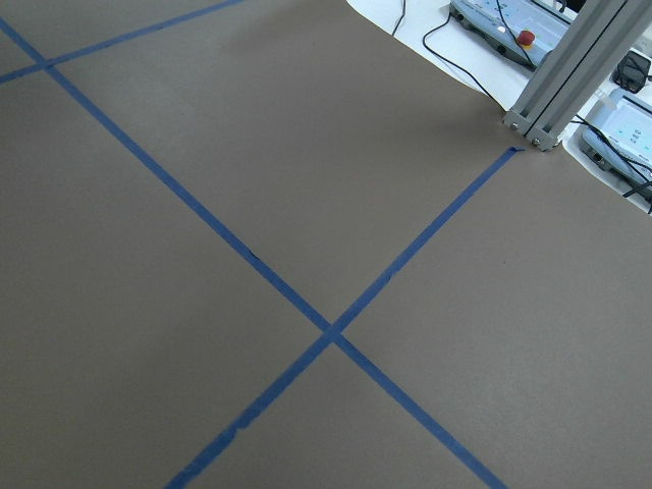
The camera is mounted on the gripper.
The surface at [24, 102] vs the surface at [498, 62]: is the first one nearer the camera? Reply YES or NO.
YES.
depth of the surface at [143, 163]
43.3 cm.
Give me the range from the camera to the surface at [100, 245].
37.8 cm.
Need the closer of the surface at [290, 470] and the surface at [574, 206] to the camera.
The surface at [290, 470].
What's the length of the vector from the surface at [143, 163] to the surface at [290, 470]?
29.3 cm.
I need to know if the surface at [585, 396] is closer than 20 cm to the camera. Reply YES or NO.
NO.
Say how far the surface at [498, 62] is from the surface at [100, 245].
79.4 cm.
